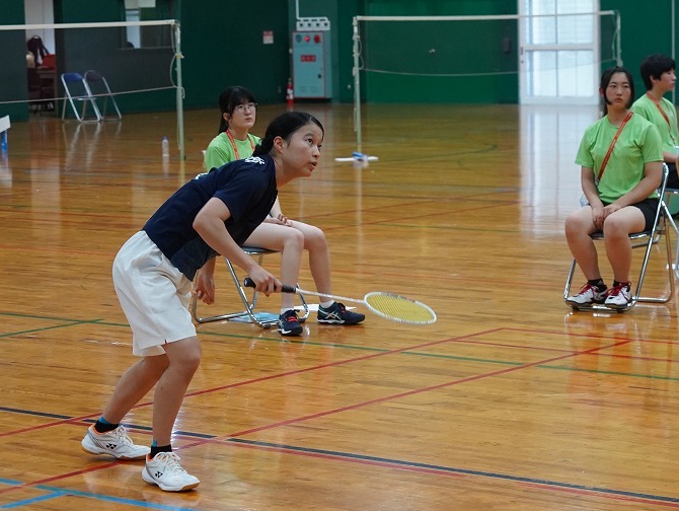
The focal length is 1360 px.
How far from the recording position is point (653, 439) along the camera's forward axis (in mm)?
4979

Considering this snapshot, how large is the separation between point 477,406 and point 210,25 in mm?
24144

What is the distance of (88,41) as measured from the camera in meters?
26.4

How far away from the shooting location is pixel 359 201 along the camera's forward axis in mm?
12893

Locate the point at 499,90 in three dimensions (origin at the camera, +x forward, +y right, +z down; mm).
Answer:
(27964, 3278, -3382)

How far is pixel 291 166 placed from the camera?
15.0 feet

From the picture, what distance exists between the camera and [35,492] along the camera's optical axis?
4.44 meters

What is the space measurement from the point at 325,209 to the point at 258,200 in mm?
7811

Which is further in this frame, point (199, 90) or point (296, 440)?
point (199, 90)

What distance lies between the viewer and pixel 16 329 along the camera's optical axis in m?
7.23

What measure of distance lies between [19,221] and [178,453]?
7.41 m

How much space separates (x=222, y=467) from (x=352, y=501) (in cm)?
60

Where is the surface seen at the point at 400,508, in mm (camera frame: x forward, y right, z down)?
(4235, 191, 790)

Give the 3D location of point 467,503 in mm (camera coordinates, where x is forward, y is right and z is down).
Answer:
(4270, 403, 780)

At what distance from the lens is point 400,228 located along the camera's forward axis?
10926mm

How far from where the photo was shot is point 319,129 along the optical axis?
4.65m

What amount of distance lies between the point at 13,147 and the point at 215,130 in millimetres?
3582

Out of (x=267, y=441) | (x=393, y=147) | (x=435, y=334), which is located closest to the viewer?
(x=267, y=441)

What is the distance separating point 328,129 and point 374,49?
20.3 ft

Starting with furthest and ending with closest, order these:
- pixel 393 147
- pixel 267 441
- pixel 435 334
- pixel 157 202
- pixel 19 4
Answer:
1. pixel 19 4
2. pixel 393 147
3. pixel 157 202
4. pixel 435 334
5. pixel 267 441

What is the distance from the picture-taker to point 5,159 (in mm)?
18129

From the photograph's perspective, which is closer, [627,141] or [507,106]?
[627,141]

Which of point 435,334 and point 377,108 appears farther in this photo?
point 377,108
